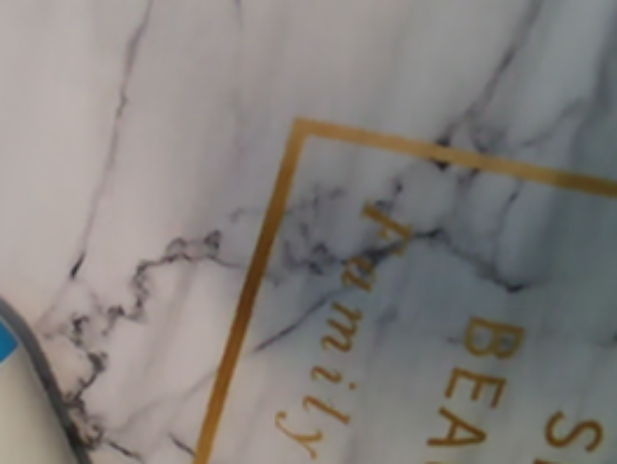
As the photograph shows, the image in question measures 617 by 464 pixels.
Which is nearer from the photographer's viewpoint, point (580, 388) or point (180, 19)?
point (180, 19)

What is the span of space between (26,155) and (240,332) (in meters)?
0.098

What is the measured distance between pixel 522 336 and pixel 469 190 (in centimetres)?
5.5

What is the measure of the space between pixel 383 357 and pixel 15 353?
0.420 feet

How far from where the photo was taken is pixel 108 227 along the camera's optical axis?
36.2 cm

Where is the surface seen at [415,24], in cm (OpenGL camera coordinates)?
(3.5, 6.8, -35.4)

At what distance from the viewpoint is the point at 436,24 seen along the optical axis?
0.354m

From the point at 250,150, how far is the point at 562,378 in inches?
5.26

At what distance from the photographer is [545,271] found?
1.220ft

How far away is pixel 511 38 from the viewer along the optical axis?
14.03 inches

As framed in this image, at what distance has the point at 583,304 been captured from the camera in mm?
375

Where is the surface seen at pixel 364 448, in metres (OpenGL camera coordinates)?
(0.019, -0.077, -0.381)

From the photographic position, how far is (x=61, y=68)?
0.351m

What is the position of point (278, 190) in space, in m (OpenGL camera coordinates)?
(-0.010, 0.014, -0.362)

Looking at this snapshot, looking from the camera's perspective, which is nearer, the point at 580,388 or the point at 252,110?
the point at 252,110

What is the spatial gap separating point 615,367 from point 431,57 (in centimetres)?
12.4

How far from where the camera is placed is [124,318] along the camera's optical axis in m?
0.368

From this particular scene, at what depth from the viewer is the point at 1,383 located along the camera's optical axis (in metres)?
0.346

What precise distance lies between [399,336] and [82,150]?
12.8cm

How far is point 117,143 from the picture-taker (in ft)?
1.170

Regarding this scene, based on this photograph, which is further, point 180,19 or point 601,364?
point 601,364
